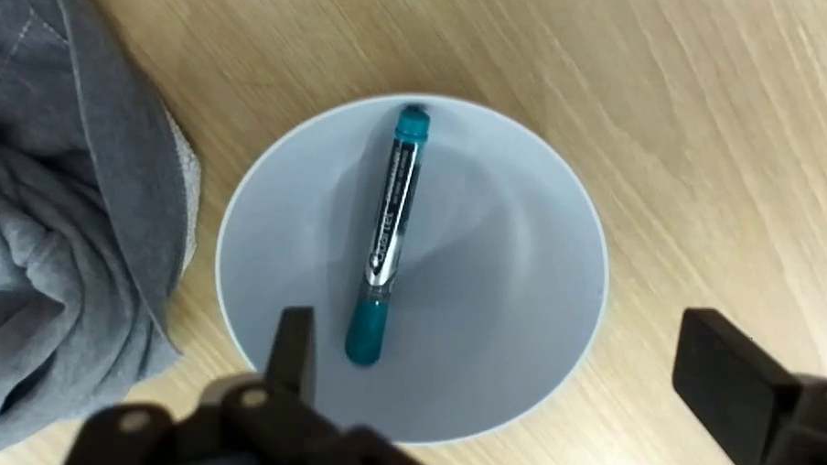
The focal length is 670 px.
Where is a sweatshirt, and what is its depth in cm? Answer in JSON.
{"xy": [6, 199], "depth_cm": 29.7}
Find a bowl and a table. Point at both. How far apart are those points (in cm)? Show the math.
Bowl: at (537, 292), depth: about 33.7 cm
Table: at (737, 109), depth: about 31.5 cm
Difference in the image plane: about 12.4 cm
Depth difference = 33.7 - 31.5 = 2.2 cm
Straight-line distance = sqrt(difference in the image plane^2 + depth difference^2) = sqrt(12.4^2 + 2.2^2) = 12.6 cm
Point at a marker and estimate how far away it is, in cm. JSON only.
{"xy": [392, 228], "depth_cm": 32.4}
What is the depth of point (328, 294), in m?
0.355
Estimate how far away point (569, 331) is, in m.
0.316
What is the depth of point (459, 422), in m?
0.332
